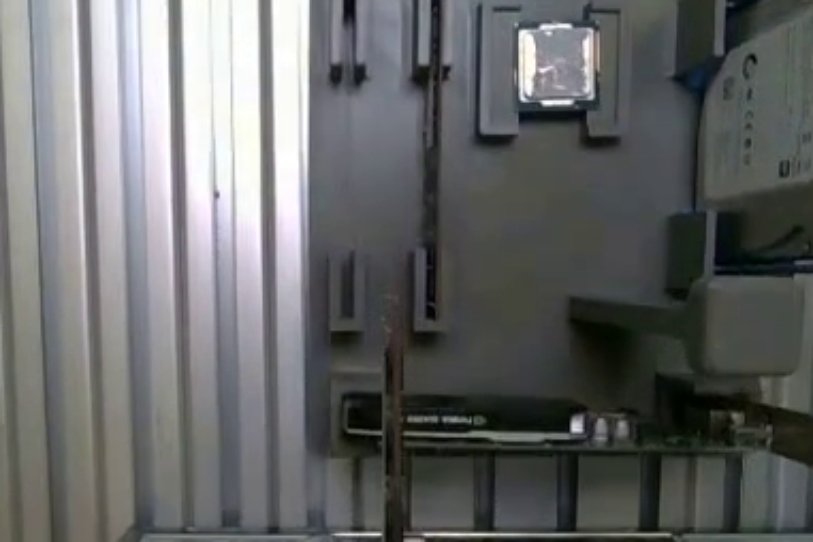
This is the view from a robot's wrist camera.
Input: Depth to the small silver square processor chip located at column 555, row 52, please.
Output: 35.2 cm
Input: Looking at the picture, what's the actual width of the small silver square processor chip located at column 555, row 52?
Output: 3.4 cm
